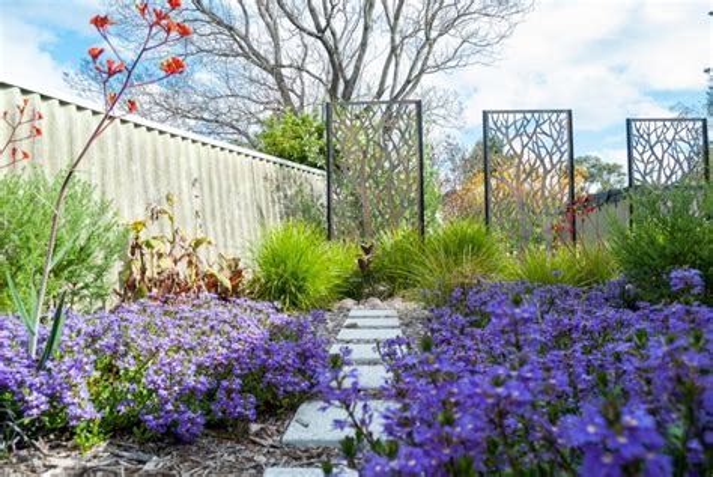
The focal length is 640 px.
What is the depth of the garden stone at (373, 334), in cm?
384.8
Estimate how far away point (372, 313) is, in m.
4.828
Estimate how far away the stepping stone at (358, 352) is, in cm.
326.0
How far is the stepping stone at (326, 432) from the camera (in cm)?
220.3
